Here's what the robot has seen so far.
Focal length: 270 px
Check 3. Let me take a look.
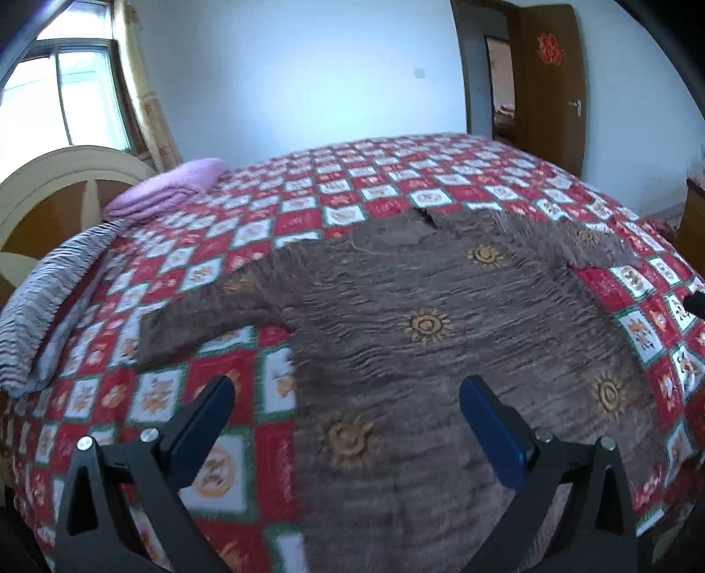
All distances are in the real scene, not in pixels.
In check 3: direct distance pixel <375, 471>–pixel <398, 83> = 95.6 inches
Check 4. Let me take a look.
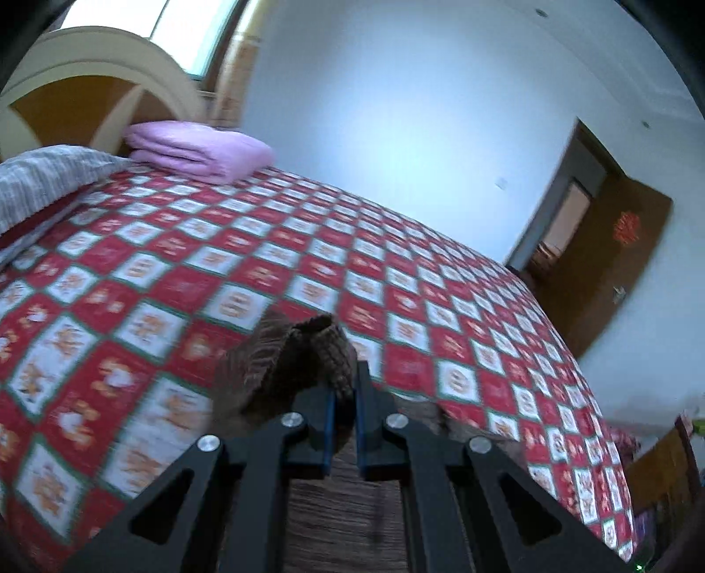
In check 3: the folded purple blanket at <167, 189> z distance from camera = 31.9 inches
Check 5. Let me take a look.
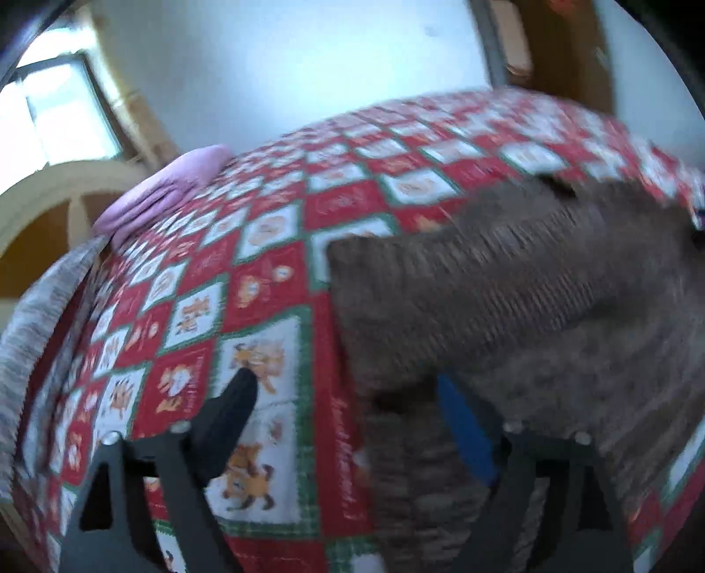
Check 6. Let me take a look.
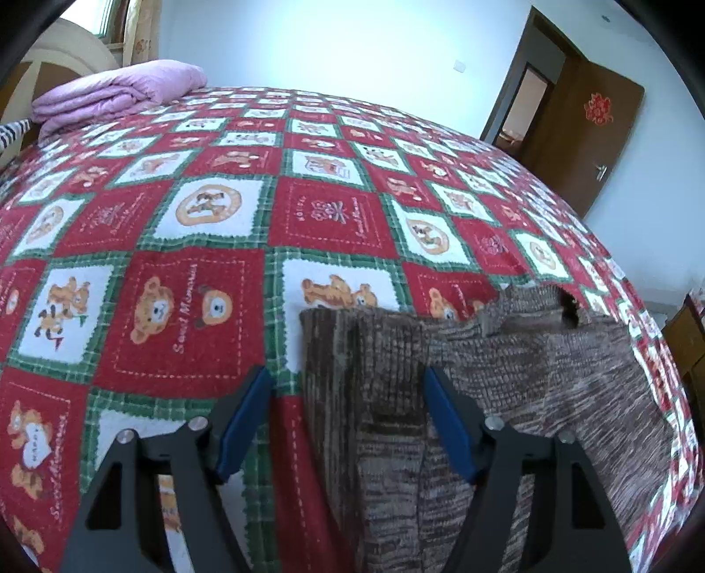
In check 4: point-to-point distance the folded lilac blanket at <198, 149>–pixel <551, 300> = 122.9 inches
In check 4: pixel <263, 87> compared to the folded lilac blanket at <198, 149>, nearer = the folded lilac blanket at <198, 149>
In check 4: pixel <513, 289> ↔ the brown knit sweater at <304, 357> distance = 44.3 inches
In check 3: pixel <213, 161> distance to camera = 42.5 inches
